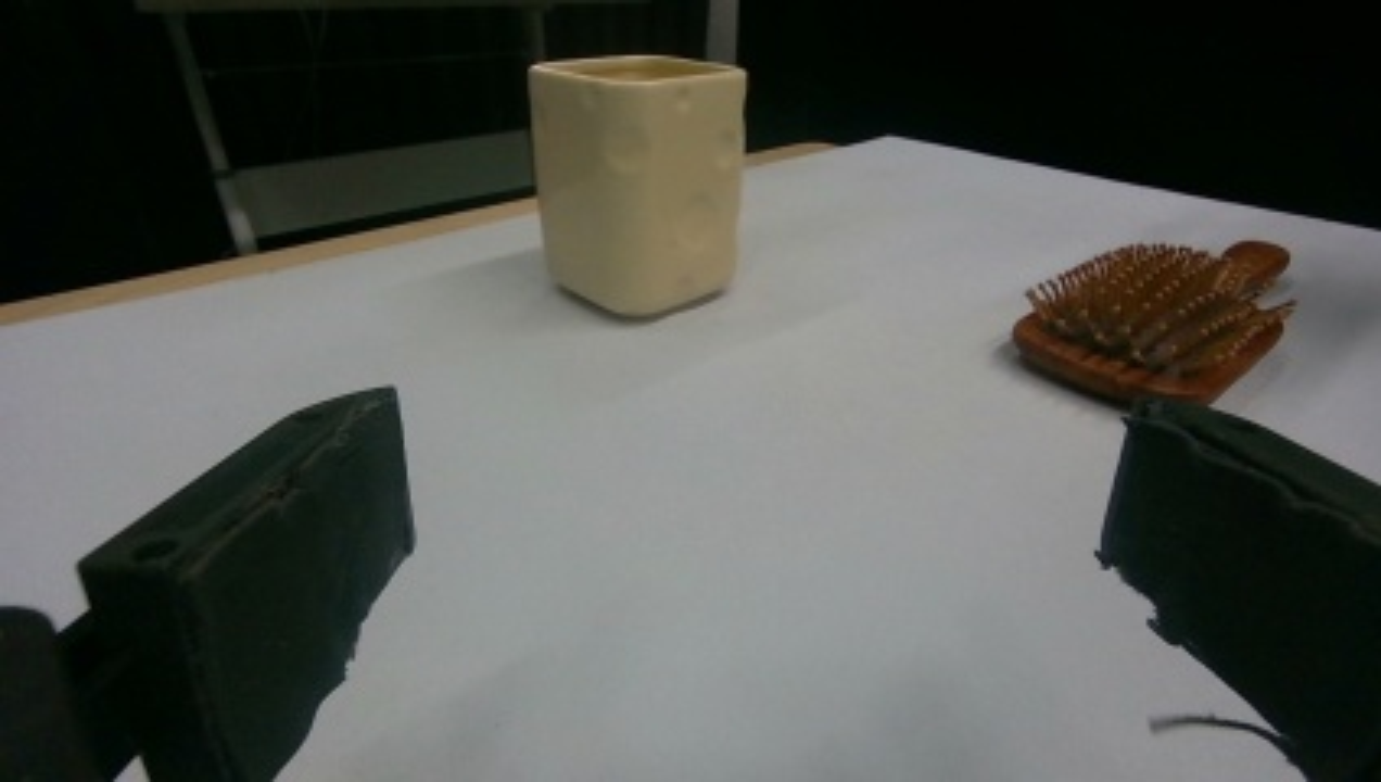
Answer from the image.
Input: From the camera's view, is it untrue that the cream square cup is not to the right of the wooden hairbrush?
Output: no
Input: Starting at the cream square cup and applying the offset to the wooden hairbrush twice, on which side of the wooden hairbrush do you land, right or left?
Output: right
